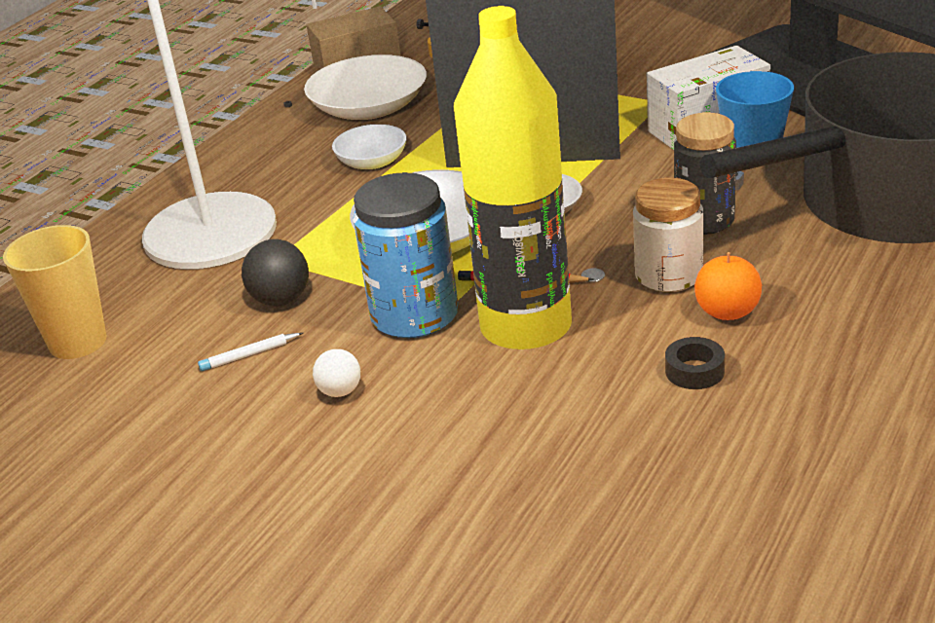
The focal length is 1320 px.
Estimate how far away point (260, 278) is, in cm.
127.9
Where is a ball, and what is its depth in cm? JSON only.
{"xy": [275, 272], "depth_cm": 127.7}
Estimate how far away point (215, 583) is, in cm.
101.2
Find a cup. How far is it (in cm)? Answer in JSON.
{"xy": [755, 116], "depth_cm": 140.7}
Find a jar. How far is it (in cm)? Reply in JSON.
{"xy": [688, 156], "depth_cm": 130.0}
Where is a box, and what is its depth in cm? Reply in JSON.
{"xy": [353, 37], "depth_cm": 173.5}
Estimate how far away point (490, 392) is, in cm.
117.1
